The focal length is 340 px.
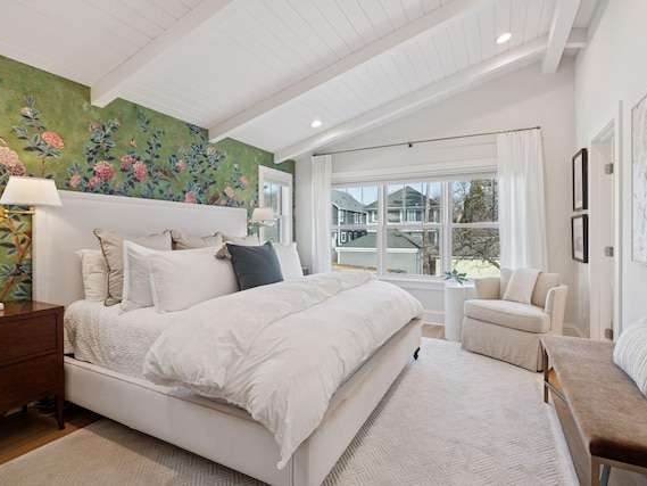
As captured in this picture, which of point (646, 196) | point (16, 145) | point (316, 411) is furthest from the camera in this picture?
point (16, 145)

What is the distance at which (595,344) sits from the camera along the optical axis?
6.45 ft

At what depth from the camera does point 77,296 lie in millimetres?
2494

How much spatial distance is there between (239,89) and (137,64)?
0.95 meters

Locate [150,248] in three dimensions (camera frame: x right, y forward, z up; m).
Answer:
(-1.27, 2.56, -0.04)

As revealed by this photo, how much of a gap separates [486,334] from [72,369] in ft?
10.5

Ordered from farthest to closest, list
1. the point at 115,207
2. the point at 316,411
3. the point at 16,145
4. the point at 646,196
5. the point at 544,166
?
1. the point at 544,166
2. the point at 115,207
3. the point at 16,145
4. the point at 646,196
5. the point at 316,411

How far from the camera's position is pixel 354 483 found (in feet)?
5.13

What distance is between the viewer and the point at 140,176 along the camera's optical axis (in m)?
3.03

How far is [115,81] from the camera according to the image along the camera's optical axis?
2.53 meters

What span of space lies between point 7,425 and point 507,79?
214 inches

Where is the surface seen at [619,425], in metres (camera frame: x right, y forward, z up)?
(1.06, 1.17, -0.65)

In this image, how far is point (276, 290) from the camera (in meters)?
2.02

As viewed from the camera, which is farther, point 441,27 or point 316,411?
point 441,27

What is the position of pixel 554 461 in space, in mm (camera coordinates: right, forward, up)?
(1172, 1675, -1107)

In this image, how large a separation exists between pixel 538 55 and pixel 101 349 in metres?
4.83

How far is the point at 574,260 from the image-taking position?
3573mm

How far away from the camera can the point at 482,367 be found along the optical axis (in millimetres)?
2879

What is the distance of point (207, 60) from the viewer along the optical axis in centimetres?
276

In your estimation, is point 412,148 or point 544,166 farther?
point 412,148

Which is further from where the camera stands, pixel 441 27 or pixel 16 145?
pixel 441 27

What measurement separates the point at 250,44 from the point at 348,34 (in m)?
0.81

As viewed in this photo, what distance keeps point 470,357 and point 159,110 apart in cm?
366
